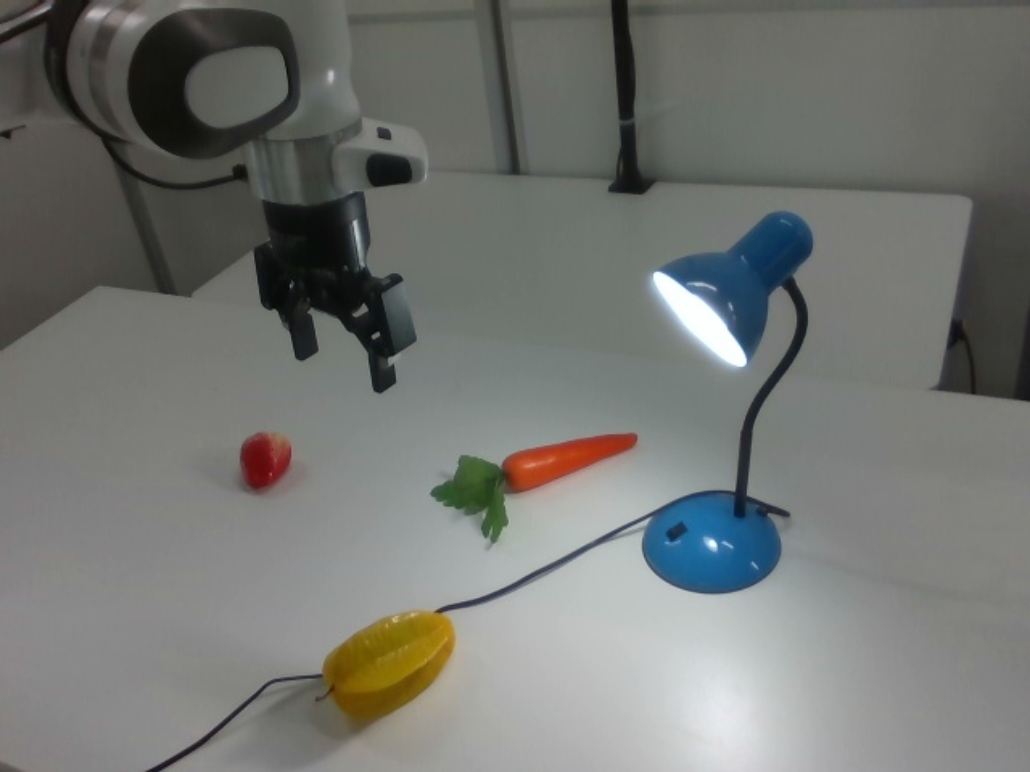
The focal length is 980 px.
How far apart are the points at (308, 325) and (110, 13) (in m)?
0.30
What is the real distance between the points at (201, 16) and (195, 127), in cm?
6.5
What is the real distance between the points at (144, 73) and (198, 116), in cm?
3.8
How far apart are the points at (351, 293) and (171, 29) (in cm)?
23.8
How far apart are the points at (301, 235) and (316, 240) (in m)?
0.01
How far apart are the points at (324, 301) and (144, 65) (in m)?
0.24
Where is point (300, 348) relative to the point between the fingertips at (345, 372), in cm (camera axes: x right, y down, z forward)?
-4.0, -2.1, 1.0
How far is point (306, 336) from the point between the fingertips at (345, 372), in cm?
4.8
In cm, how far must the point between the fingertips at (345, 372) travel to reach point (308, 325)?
5.3
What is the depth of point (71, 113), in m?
0.64
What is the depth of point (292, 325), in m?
0.82
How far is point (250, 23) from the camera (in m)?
0.60
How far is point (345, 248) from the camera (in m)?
0.73
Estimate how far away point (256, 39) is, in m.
0.60
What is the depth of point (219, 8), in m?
0.59
